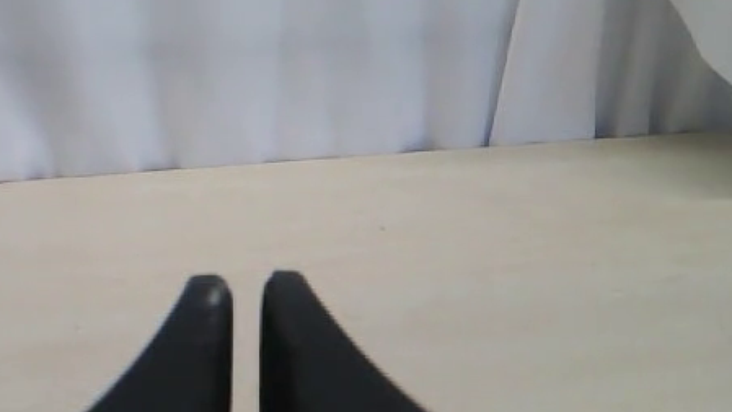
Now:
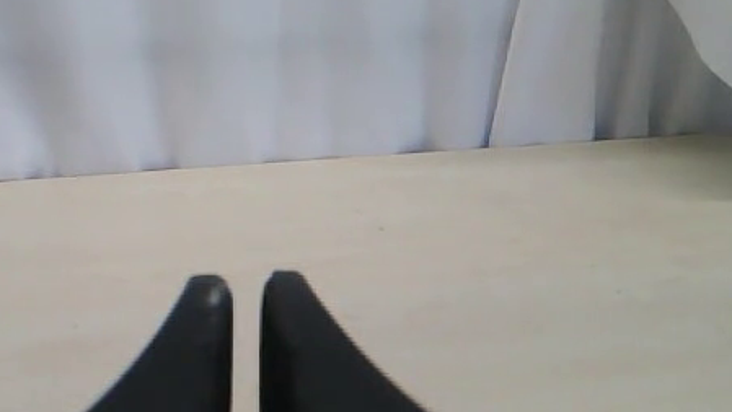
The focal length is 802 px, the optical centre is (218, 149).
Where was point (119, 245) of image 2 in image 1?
[120, 245]
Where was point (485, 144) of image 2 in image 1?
[485, 143]
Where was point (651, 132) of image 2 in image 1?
[652, 130]
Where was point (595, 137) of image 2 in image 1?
[596, 135]
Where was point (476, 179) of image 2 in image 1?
[477, 179]
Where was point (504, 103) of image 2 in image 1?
[504, 102]
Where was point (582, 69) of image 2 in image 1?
[583, 67]
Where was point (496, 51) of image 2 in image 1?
[496, 50]
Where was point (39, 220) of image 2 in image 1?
[40, 221]
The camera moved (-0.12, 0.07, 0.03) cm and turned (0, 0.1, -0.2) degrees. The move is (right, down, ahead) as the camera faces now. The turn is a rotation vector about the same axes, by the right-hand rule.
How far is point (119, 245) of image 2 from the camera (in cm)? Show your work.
In image 1: (120, 245)
Lens distortion: small
With the camera's turn undone = (120, 245) rotated by (0, -0.1, 0.2) degrees = (118, 245)
Parallax in x = 118 - 119 = -1 px, too small to triangulate
Depth ≈ 62.0 cm
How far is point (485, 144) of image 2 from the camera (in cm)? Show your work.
In image 1: (485, 143)
Lens distortion: small
With the camera's turn undone = (485, 143) rotated by (0, -0.1, 0.2) degrees = (483, 144)
Parallax in x = 483 - 485 = -2 px, too small to triangulate
Depth ≈ 77.9 cm
